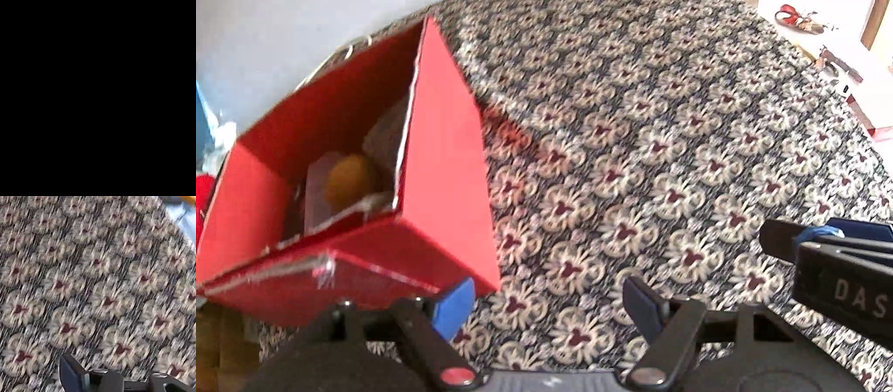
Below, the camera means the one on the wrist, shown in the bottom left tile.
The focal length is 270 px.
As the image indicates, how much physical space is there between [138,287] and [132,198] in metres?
0.15

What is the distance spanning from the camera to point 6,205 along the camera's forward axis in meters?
0.35

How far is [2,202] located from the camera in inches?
13.90

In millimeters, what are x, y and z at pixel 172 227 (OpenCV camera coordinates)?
(97, -81, 327)

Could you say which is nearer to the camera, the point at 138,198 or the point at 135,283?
the point at 135,283

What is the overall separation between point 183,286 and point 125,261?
2.69 inches

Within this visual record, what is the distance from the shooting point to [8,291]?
0.27 metres

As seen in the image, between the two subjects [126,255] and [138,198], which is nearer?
[126,255]

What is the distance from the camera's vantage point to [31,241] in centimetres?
30.9

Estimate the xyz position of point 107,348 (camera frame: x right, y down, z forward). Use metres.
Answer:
(0.009, 0.048, 0.239)

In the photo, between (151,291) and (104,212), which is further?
(104,212)

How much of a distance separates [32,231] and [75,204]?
0.234 feet

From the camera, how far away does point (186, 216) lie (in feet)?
1.70

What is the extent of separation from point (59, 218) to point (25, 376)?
0.20 meters

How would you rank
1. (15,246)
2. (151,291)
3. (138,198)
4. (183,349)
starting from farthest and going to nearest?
1. (138,198)
2. (15,246)
3. (151,291)
4. (183,349)

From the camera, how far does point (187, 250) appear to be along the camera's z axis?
30.5cm

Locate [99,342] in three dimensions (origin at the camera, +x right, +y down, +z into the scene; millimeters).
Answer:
(2, 43, 242)

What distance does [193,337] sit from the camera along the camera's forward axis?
0.25 meters

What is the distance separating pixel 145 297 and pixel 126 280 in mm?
27

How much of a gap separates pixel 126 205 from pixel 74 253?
10.7 centimetres

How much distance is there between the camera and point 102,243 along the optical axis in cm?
30.7

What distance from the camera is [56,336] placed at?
245 mm

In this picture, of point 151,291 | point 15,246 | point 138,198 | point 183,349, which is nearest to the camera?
point 183,349
